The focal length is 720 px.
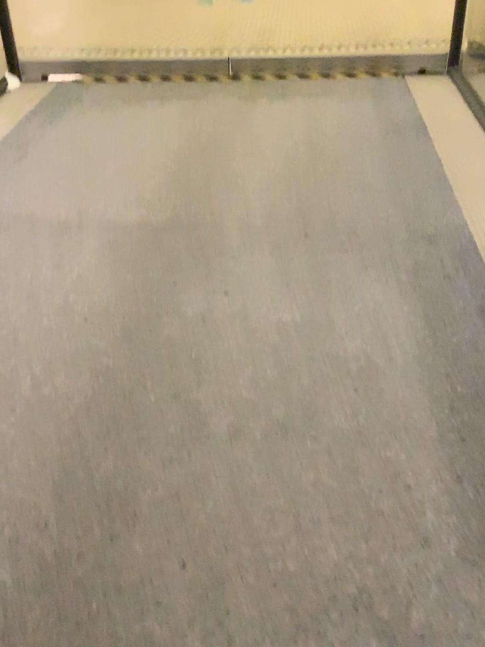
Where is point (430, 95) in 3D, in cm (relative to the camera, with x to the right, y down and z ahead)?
(108, -130, 413)

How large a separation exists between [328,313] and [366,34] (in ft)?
11.2

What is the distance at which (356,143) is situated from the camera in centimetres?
355

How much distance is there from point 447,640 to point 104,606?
0.65 meters

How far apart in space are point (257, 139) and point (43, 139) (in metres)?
1.12

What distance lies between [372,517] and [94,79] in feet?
13.0

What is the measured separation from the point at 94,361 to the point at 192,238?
2.67 feet

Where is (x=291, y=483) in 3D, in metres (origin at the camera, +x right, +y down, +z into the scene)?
(0.11, 0.37, 1.64)

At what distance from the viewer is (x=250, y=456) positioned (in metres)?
1.72

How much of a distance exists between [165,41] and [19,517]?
4.19 m

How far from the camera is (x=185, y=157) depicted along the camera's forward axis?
11.4ft

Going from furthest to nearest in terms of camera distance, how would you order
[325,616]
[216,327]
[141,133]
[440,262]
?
[141,133]
[440,262]
[216,327]
[325,616]

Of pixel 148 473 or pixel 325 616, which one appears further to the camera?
pixel 148 473

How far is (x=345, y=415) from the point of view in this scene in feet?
5.98

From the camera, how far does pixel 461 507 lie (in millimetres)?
1550

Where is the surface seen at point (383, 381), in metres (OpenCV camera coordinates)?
(0.38, 0.16, 1.94)

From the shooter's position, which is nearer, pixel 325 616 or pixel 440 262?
pixel 325 616

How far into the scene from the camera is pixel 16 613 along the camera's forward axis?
4.54 feet

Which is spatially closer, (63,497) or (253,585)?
(253,585)

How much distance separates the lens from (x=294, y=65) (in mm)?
4678

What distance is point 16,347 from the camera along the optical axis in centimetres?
216

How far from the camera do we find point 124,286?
243cm

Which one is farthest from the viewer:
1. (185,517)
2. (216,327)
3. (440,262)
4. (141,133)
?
(141,133)
